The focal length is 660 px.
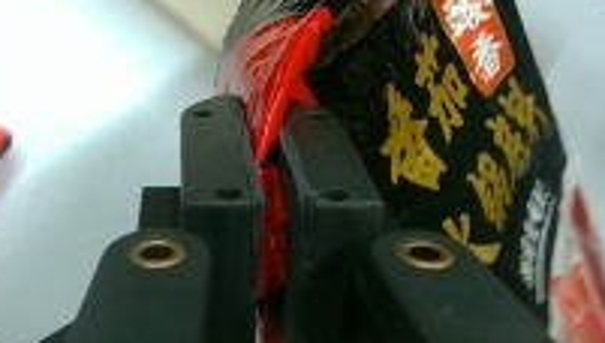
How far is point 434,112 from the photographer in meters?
0.154

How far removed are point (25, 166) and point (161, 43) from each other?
0.089 metres

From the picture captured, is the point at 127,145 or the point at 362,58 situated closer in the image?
the point at 362,58

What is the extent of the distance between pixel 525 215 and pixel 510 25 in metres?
0.051

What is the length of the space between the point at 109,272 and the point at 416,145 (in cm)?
9.1

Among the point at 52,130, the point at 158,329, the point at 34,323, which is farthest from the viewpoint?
the point at 52,130

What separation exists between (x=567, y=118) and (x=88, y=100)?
24.0cm

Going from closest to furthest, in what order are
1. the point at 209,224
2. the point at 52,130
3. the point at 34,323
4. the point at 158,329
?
the point at 158,329 → the point at 209,224 → the point at 34,323 → the point at 52,130

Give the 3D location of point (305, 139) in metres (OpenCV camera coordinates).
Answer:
(0.000, -0.005, 0.102)

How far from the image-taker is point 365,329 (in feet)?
0.276

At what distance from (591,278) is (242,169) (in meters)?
0.131

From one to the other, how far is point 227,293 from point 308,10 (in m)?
0.060

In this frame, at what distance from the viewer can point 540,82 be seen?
183mm

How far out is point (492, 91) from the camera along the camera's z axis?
6.71 inches

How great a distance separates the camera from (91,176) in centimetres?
22.4

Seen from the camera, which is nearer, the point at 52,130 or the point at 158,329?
the point at 158,329

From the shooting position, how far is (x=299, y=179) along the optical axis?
9.0 cm

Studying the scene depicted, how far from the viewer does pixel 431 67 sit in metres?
0.157

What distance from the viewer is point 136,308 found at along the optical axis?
0.065 m

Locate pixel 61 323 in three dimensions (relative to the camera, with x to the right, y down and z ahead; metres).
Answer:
(-0.073, 0.046, 0.189)

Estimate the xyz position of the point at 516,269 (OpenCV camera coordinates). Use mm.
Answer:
(49, 23, 160)

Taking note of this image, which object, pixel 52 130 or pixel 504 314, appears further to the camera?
pixel 52 130

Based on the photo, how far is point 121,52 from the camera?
0.266 m
